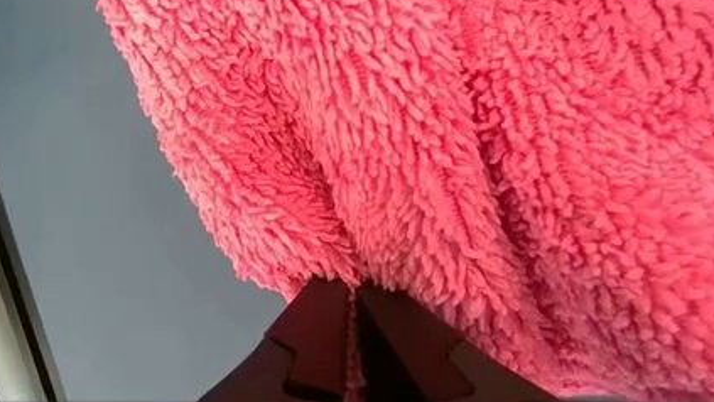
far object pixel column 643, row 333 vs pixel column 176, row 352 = Pixel column 176, row 352.
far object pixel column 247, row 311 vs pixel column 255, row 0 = Pixel column 247, row 311.
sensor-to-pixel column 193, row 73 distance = 4.2 in.
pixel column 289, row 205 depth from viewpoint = 4.1 in.
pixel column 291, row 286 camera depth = 4.0 in.
